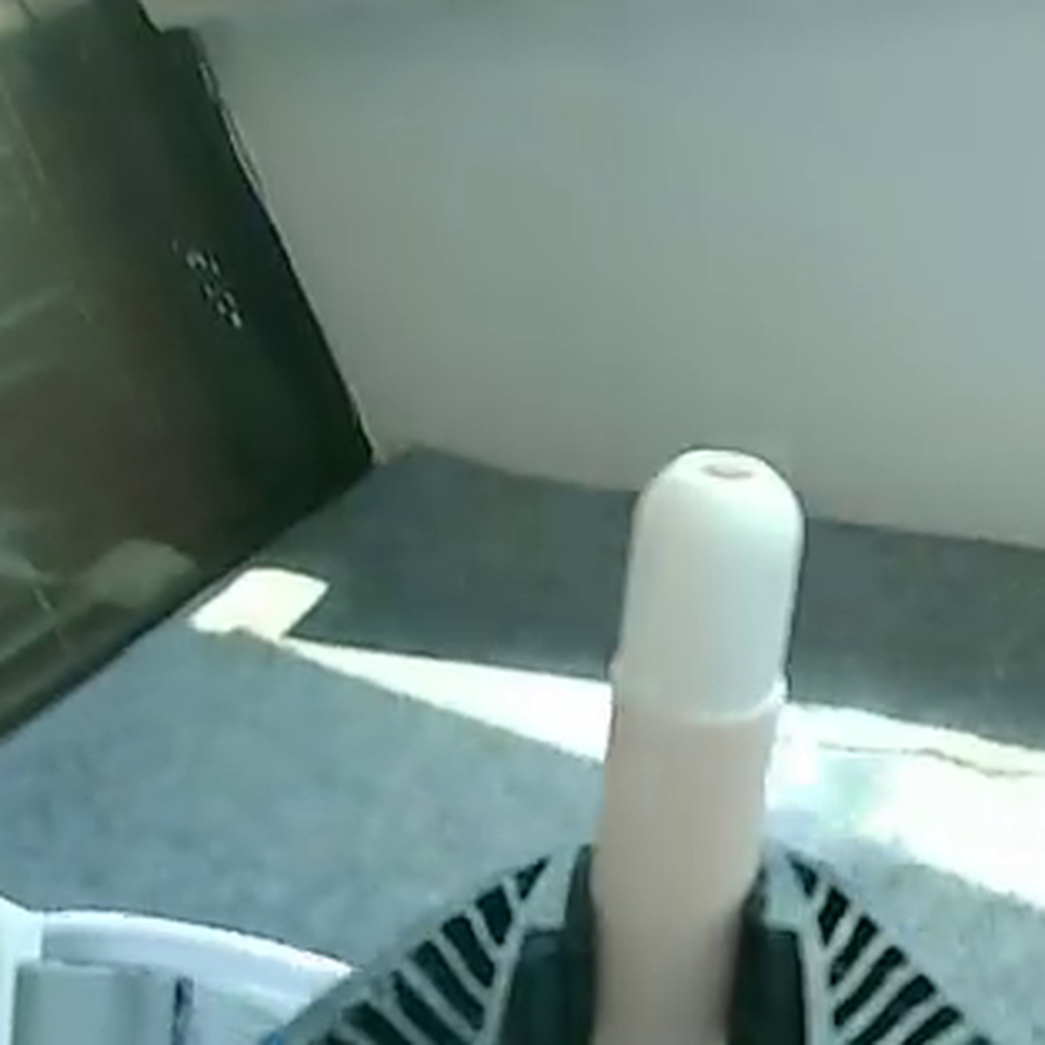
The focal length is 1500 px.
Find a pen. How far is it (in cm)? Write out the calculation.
Location: (686, 736)
Edges: (600, 916), (736, 933)
Size in pixels = sqrt((736 - 600)^2 + (933 - 916)^2) = 137 px
Real size: about 1.1 cm
Distance = focal length * real size / size in pixels = 1500 * 1.1 / 137 = 12.0 cm
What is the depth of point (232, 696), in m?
0.682
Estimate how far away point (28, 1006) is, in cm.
21.5
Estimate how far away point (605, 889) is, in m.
0.125
